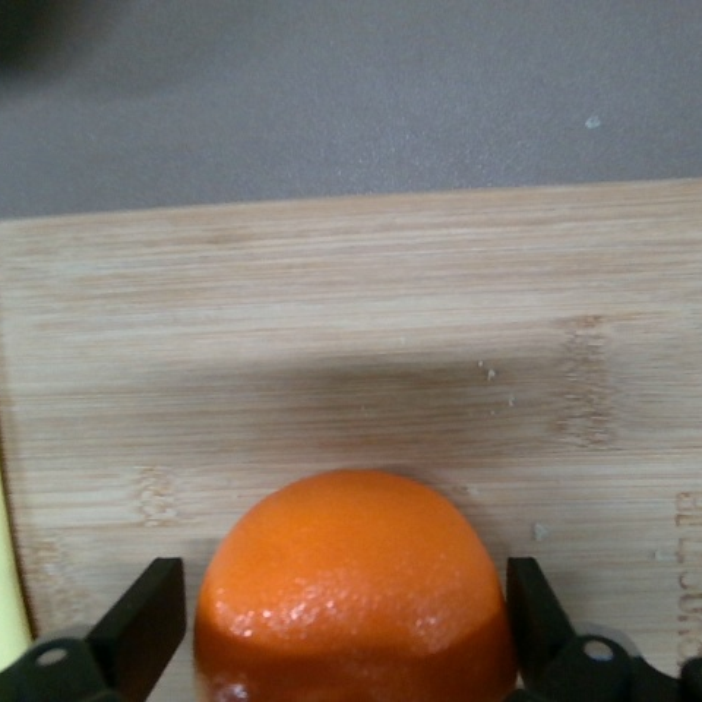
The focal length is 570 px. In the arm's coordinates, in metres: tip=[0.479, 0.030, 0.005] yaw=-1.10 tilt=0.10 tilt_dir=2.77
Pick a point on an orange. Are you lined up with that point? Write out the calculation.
Orange: pixel (353, 588)
Where the gripper would land: (346, 571)
Offset right in the picture: about 0.008 m
Offset up in the picture: about 0.021 m, ignoring height (the point only appears below the landing spot because of the viewpoint)
Picture right, in the arm's axes = (cos(yaw), sin(yaw)) = (cos(-1.10), sin(-1.10)) = (0.454, -0.891)
Picture up, in the arm's axes = (-sin(yaw), cos(yaw)) = (0.891, 0.454)
Move = offset right * picture right + offset up * picture up = 0.008 * (0.454, -0.891) + 0.021 * (0.891, 0.454) = (0.022, 0.002) m
Goal = tip + move = (0.479, 0.030) + (0.022, 0.002) = (0.501, 0.032) m
Length of the move = sqrt(0.022^2 + 0.002^2) = 0.022 m
Lined up (within 0.02 m)? 0.022 >= 0.02, so no
